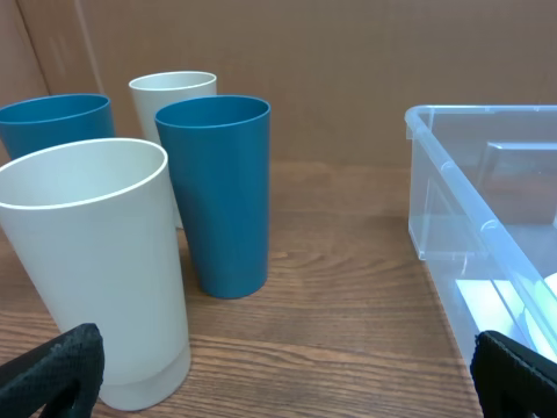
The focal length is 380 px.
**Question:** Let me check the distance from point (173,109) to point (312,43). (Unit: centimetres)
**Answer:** Roughly 29.4 cm.

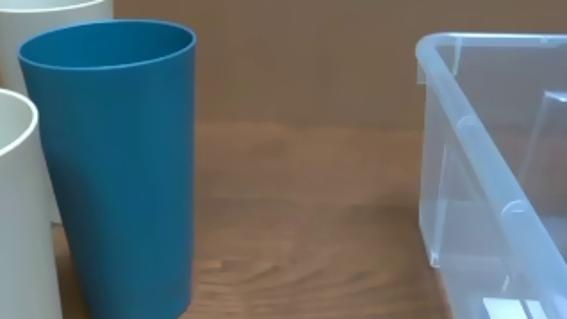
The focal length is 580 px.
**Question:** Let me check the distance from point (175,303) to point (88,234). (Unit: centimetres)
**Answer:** Roughly 7.2 cm.

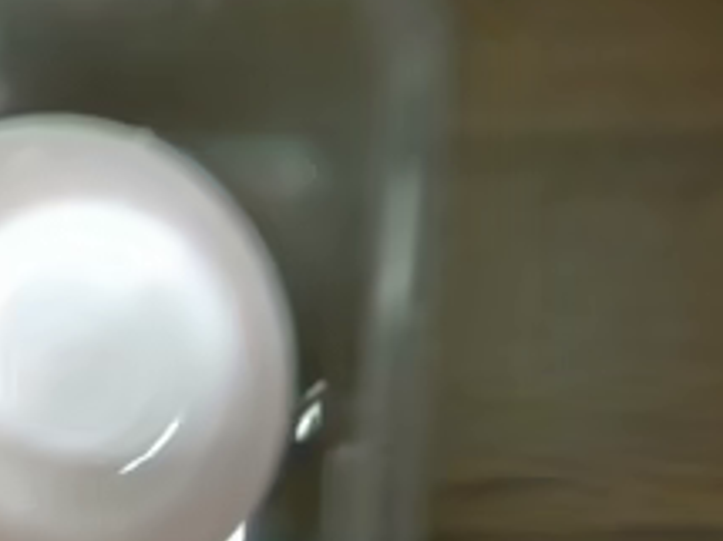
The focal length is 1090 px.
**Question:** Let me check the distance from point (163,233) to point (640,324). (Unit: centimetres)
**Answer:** Roughly 13.9 cm.

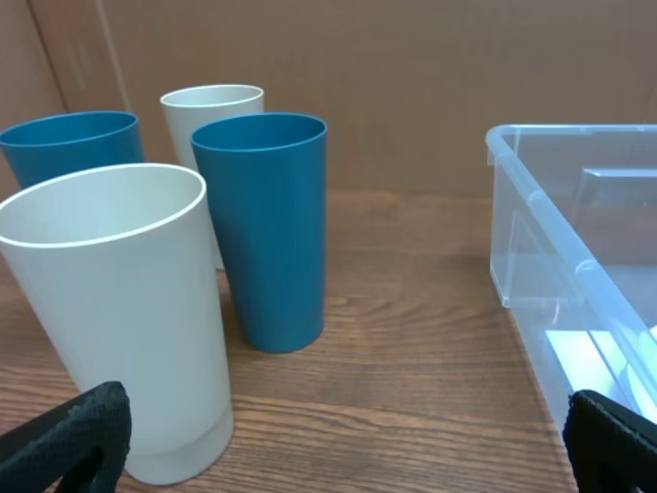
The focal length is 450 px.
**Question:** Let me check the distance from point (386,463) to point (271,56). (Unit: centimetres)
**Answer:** Roughly 48.5 cm.

